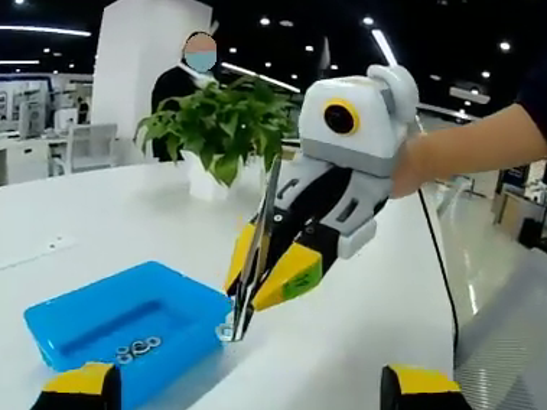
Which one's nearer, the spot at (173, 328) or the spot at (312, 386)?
The spot at (312, 386).

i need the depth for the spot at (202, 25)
About 339.9 centimetres.

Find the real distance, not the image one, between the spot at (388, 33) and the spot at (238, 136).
About 430.6 centimetres.

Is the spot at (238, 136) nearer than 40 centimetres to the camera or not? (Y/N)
N.

